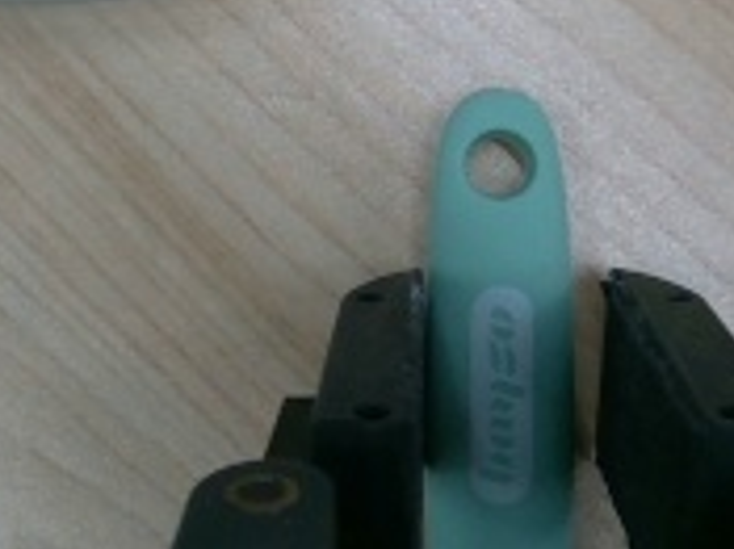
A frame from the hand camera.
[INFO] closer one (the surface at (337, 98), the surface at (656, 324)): The surface at (656, 324).
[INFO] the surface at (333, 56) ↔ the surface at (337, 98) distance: 0.5 cm.
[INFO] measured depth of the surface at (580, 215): 10.9 cm.
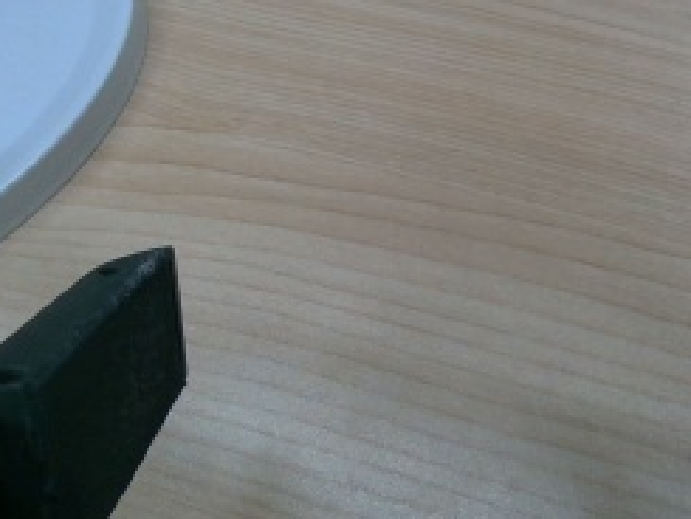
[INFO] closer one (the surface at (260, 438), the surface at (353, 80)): The surface at (260, 438).
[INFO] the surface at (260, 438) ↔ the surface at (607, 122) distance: 12.6 cm.
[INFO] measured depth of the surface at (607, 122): 16.9 cm.
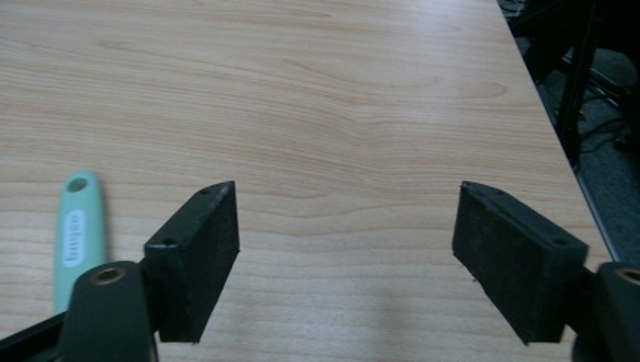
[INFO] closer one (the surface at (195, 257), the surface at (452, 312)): The surface at (195, 257).
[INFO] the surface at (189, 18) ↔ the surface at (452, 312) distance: 23.6 cm.
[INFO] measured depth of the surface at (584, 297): 6.4 cm.
